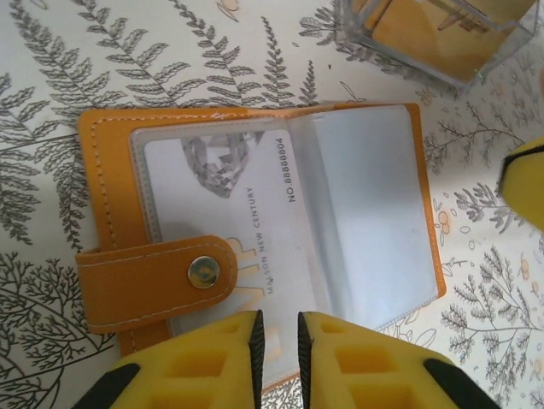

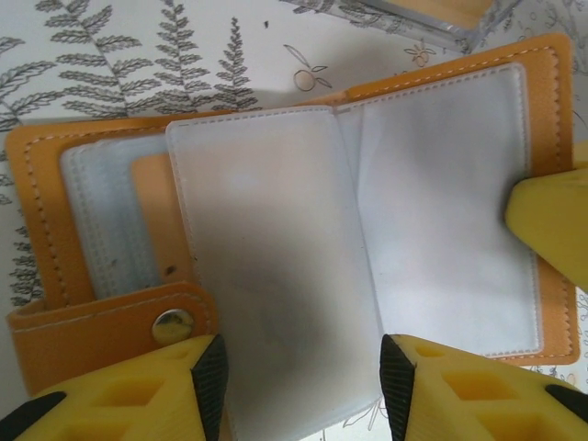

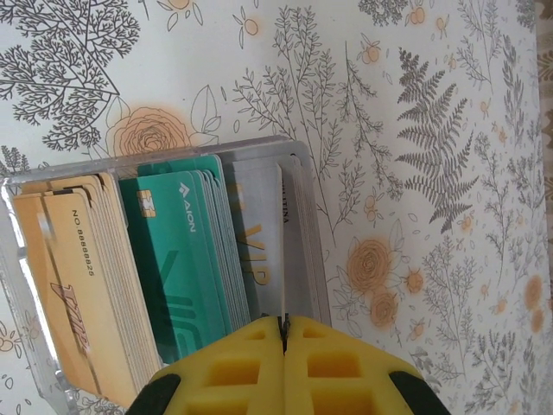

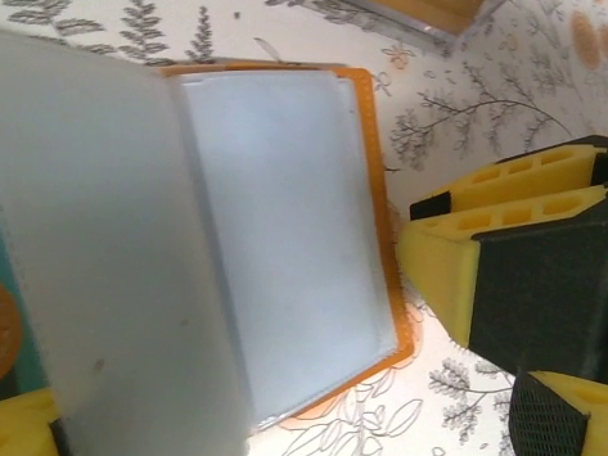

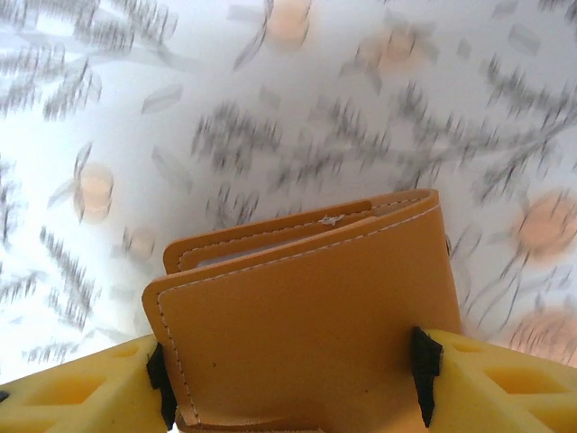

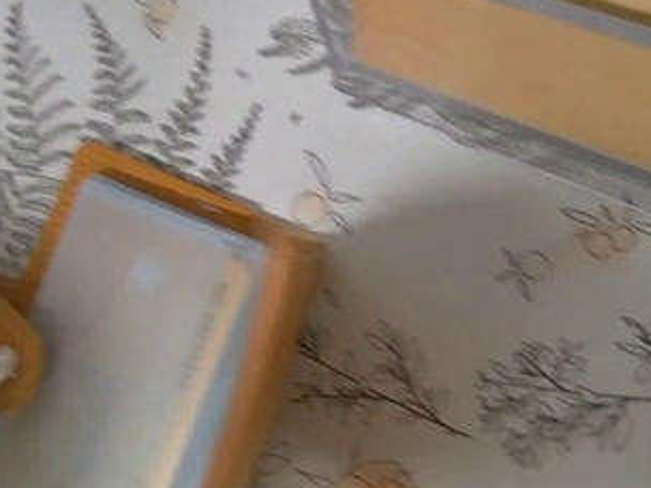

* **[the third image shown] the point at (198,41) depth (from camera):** 17.8 centimetres
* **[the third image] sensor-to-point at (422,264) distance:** 28.4 centimetres
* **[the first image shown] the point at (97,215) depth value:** 9.9 centimetres
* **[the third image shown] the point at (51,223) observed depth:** 12.2 centimetres
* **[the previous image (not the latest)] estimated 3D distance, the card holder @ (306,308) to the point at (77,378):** 4.9 centimetres
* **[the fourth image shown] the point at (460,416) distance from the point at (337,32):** 15.6 centimetres
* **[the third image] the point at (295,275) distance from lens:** 13.8 centimetres
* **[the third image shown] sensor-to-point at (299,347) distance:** 7.3 centimetres
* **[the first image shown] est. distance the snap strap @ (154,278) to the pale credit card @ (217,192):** 3.5 centimetres
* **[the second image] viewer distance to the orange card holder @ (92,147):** 8.8 centimetres
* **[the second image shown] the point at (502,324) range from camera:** 11.7 centimetres
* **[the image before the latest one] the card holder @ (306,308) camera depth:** 8.0 centimetres
